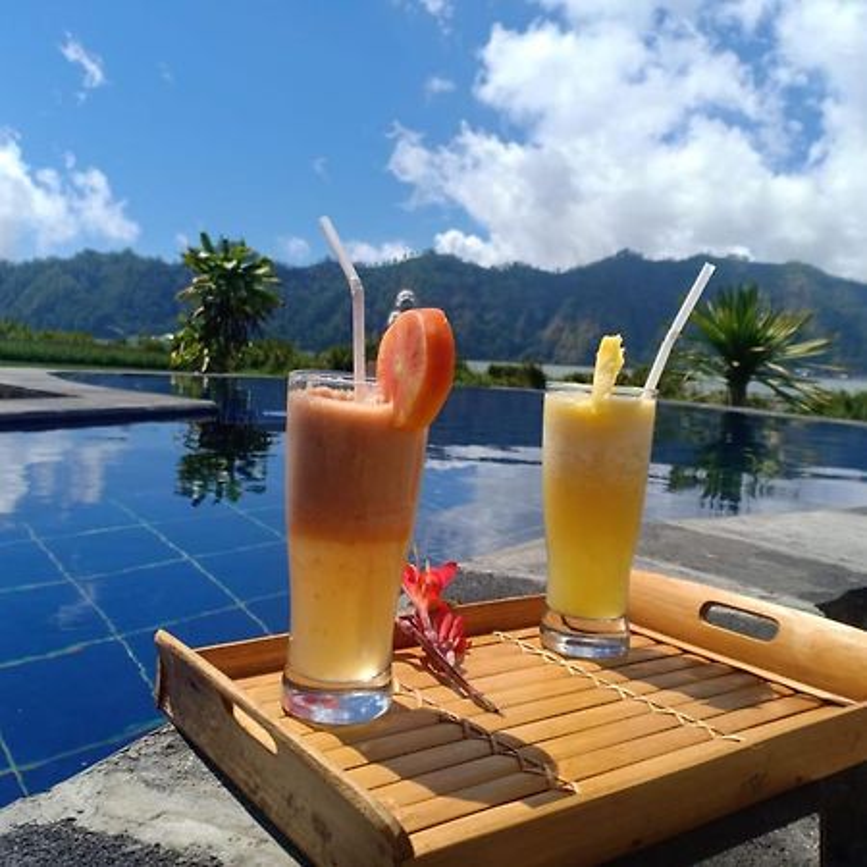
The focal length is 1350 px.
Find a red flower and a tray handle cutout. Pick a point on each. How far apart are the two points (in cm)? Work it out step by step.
Red flower: pixel (438, 627), depth ≈ 67.6 cm
Tray handle cutout: pixel (740, 621), depth ≈ 83.1 cm
Gap in the image plane ≈ 18.7 cm
Depth gap = 83.1 - 67.6 = 15.5 cm
Total distance = √(gap in the image plane² + depth gap²) = √(18.7² + 15.5²) = 24.3 cm
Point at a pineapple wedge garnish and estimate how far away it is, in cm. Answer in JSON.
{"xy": [607, 365], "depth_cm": 69.8}
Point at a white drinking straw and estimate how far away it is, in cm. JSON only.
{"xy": [355, 301], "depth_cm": 61.6}
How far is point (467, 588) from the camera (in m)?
1.048
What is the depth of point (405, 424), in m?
0.597
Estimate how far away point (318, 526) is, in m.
0.612
